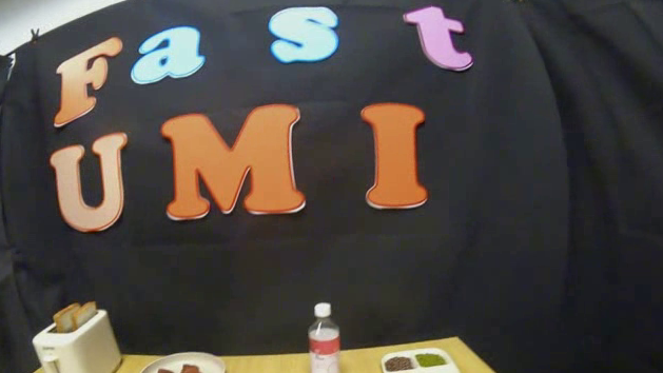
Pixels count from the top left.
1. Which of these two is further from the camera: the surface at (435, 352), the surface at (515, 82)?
surface at (515, 82)
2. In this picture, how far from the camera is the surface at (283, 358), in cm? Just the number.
67.3
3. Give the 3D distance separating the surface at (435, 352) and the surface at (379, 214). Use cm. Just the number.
38.6
